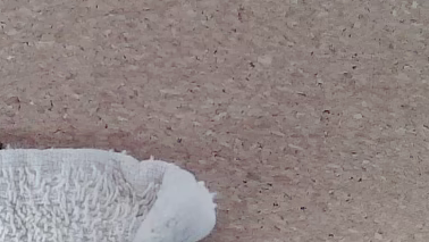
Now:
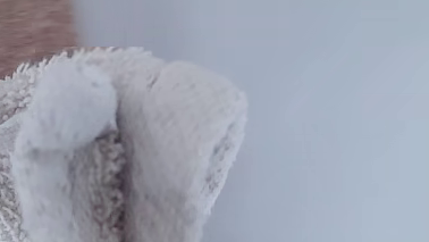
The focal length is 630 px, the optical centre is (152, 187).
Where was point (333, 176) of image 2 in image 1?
out of view
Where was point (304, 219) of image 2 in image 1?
out of view
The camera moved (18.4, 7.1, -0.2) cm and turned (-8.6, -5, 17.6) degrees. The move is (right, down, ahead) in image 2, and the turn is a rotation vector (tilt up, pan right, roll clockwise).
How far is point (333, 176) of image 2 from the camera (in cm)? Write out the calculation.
Same point in image 1: out of view, so can't triangulate
Estimated depth ≈ 13.2 cm
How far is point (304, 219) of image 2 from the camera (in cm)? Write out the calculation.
Same point in image 1: out of view, so can't triangulate
Estimated depth ≈ 13.3 cm
